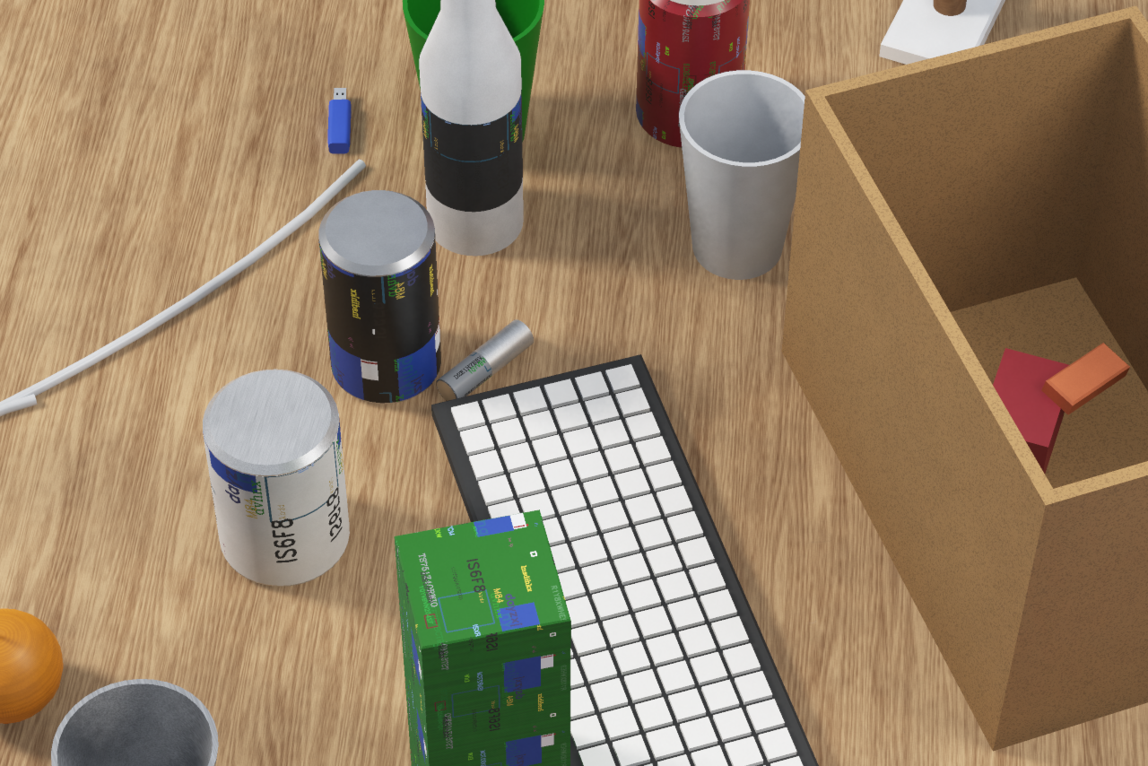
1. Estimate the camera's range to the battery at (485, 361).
Approximately 1.71 m.
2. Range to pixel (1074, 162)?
Approximately 1.69 m.
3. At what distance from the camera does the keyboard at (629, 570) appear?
Approximately 1.61 m.
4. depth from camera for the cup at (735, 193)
Approximately 1.70 m.
